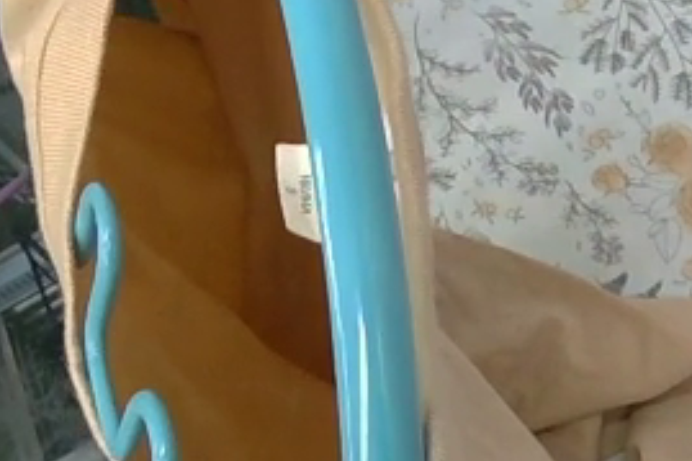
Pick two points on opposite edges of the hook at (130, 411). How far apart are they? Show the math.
True size: about 1.3 cm
Edge pixels: (99, 419), (164, 404)
Size in the image = sqrt((164 - 99)^2 + (419 - 404)^2) = 67 px
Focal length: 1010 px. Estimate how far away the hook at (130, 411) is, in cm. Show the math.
Distance = focal length * true size / size in the image = 1010 * 1.3 / 67 = 19.6 cm
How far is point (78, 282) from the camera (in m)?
0.196
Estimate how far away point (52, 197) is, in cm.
19.8
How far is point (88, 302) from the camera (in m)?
0.195
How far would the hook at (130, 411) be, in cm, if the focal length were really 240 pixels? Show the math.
Distance = focal length * true size / size in the image = 240 * 1.3 / 67 = 4.7 cm
